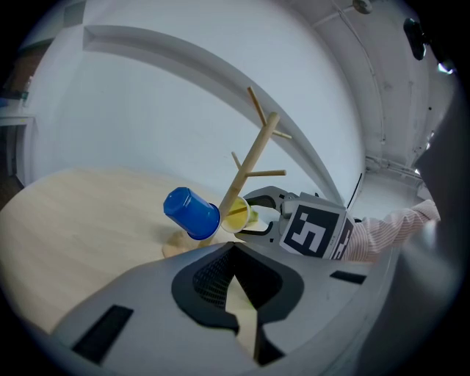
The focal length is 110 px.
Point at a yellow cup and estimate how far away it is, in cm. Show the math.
Position in the image: (240, 216)
Opposite edges: (226, 230), (250, 206)
Span in pixels = √((250 − 226)² + (230 − 206)²) = 34 px
Physical span ≈ 6.9 cm
Depth = focal length × physical span ÷ span in pixels = 110 × 6.9 ÷ 34 = 22.3 cm
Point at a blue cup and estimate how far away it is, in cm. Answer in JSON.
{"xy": [200, 217], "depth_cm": 15.7}
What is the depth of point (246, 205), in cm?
22.4
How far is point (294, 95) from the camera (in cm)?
62.8
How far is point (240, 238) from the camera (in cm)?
21.1
